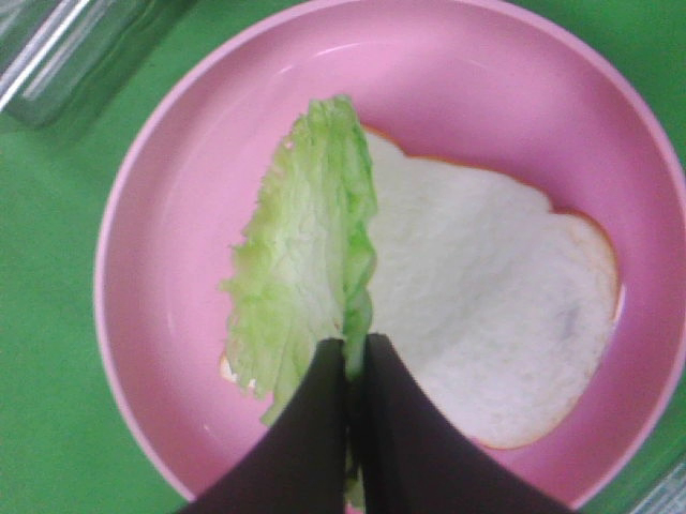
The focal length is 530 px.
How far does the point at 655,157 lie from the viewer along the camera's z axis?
178 mm

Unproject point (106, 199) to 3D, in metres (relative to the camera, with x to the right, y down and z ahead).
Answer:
(-0.093, -0.015, 0.213)

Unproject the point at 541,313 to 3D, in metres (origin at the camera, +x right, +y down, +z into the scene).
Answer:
(0.071, 0.027, 0.192)

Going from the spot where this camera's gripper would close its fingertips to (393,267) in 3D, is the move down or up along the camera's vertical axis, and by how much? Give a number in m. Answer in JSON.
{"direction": "up", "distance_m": 0.020}

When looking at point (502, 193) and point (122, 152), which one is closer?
point (502, 193)

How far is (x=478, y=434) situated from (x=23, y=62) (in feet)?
0.722

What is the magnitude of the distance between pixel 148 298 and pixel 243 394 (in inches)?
2.12

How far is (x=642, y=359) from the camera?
19.8cm

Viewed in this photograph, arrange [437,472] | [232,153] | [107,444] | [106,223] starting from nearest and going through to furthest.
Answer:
[437,472]
[106,223]
[232,153]
[107,444]

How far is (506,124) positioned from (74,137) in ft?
0.540

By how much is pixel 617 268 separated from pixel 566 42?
3.22 inches

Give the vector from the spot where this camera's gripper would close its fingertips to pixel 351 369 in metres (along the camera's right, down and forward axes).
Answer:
(0.001, -0.005, -0.016)

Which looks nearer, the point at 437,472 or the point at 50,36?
the point at 437,472

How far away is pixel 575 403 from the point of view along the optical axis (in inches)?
7.87

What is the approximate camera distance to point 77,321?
0.723ft

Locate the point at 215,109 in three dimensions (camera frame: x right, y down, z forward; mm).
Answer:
(-46, -46, 192)

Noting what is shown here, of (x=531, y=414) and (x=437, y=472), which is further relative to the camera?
(x=531, y=414)

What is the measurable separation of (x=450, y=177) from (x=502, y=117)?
0.035 meters

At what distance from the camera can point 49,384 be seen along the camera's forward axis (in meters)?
0.225

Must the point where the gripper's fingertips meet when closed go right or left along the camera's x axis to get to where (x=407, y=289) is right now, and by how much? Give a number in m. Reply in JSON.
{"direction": "right", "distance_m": 0.023}

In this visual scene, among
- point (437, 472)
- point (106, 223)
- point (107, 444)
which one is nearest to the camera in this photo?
point (437, 472)

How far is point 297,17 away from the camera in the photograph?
17.3 cm

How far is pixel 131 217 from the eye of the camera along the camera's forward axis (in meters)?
0.188

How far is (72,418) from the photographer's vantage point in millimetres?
227

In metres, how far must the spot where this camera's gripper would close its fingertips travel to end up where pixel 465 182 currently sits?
0.093

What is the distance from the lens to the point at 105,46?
7.98 inches

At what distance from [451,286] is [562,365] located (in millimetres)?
50
